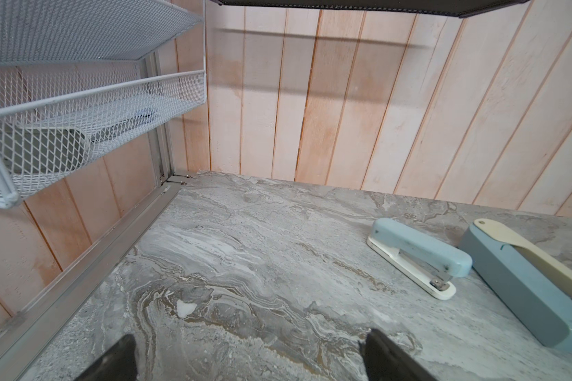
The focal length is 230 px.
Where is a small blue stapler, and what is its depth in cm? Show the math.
Position in the image: (419, 255)
Edges: (407, 276), (427, 234)
Apparent size = sqrt((427 - 407)^2 + (276 - 234)^2) = 47 px
Physical size: about 5.1 cm
Depth = focal length * physical size / apparent size = 230 * 5.1 / 47 = 25.0 cm
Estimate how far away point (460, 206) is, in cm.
41.3
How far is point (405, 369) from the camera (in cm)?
7.2
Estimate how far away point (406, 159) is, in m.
0.42
